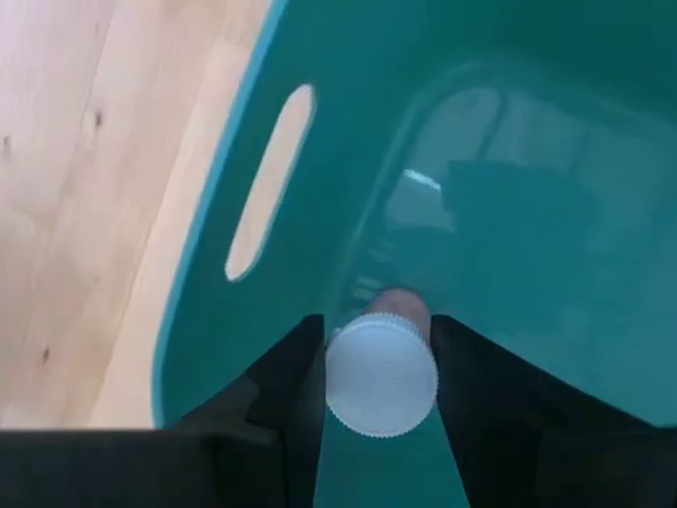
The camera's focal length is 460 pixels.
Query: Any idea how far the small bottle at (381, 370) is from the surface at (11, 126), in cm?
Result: My estimate is 19.9 centimeters.
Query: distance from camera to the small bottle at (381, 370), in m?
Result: The camera is 0.098 meters from the small bottle at (381, 370).
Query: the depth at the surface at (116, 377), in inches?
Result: About 7.9 inches from the camera.
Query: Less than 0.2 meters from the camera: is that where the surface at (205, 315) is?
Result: yes
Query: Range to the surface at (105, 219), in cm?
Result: Around 19.1 centimeters.
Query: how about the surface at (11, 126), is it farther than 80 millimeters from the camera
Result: yes
